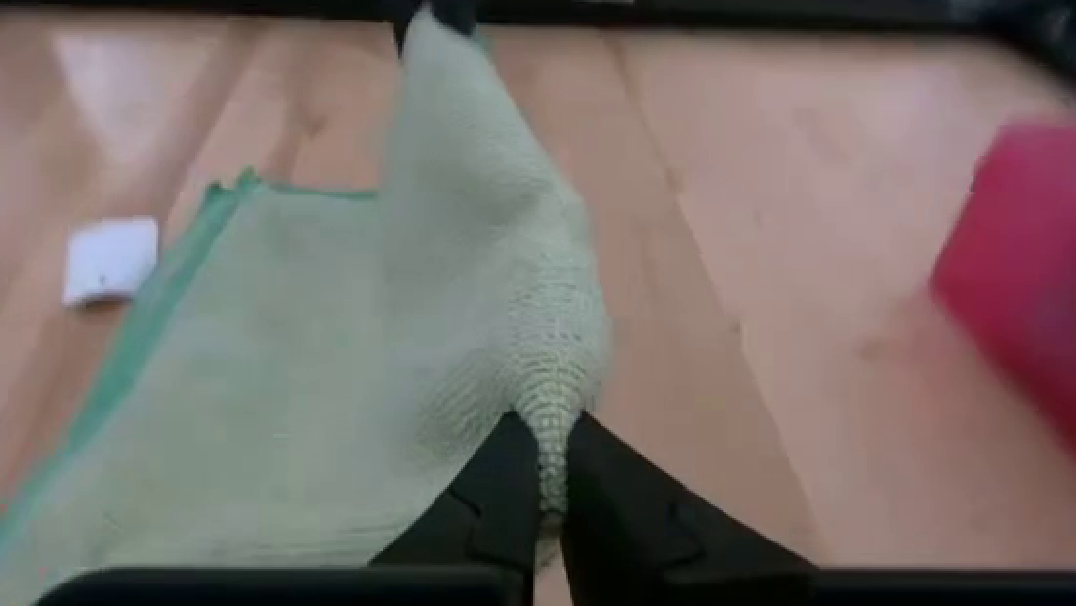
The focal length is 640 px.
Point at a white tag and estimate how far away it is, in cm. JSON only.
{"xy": [114, 247], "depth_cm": 26.2}
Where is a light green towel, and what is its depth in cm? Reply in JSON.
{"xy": [352, 321], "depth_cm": 23.0}
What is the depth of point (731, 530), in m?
0.065
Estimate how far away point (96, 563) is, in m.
0.166
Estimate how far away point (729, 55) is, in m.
0.435
